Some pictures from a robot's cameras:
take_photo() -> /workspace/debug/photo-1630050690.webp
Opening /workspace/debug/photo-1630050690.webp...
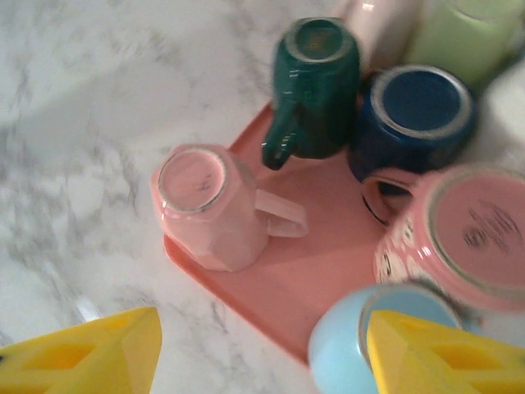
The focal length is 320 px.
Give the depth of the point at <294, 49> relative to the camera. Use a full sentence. The estimated depth of the point at <294, 49> from the camera is 243 millimetres.
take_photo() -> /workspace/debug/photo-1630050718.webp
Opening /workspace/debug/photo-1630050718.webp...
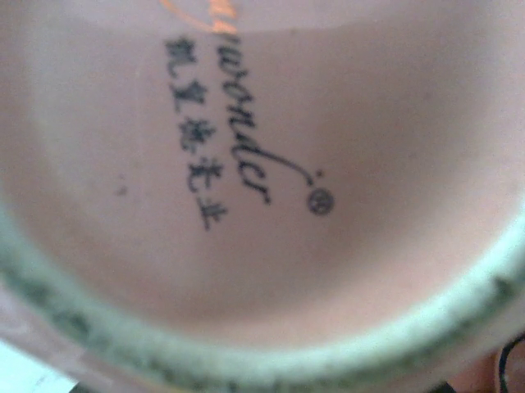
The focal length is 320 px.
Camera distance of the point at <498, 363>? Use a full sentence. The z-distance from the camera to the point at <498, 363> is 138 millimetres.
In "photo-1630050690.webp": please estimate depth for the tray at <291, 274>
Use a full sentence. The distance between the camera and the tray at <291, 274> comes out to 289 millimetres.
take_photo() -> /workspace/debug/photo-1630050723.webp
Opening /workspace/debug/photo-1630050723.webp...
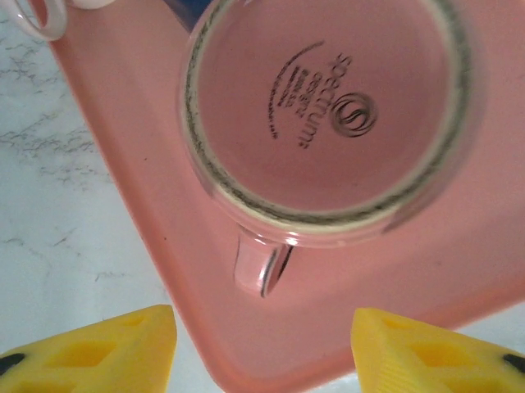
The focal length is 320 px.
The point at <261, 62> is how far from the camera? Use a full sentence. The photo places the point at <261, 62> at a depth of 89 millimetres.
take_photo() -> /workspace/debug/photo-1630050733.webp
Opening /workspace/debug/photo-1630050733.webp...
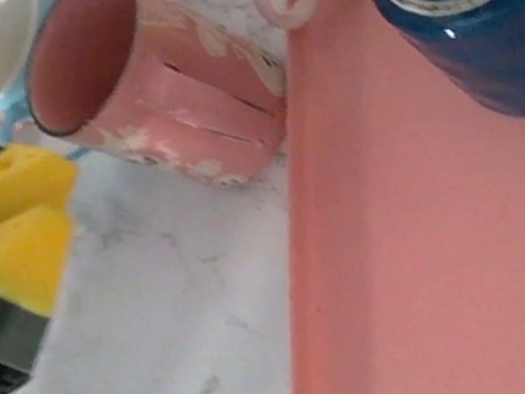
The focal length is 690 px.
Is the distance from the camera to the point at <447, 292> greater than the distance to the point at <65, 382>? No
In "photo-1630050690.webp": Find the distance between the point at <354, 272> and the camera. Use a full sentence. The depth at the point at <354, 272> is 284 millimetres.
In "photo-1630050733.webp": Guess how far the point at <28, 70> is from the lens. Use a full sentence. The range from the camera to the point at <28, 70> is 348 millimetres.
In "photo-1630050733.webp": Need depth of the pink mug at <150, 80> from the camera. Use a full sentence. The pink mug at <150, 80> has a depth from the camera of 300 millimetres.
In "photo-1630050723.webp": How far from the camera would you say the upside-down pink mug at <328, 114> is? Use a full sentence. Along the camera's viewing axis, the upside-down pink mug at <328, 114> is 86 millimetres out.
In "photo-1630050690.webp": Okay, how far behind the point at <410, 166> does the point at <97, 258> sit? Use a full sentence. Measured from the camera, the point at <97, 258> sits behind the point at <410, 166> by 61 millimetres.
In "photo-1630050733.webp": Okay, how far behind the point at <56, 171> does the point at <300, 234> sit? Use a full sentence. The depth of the point at <300, 234> minus the depth of the point at <56, 171> comes out to 67 millimetres.
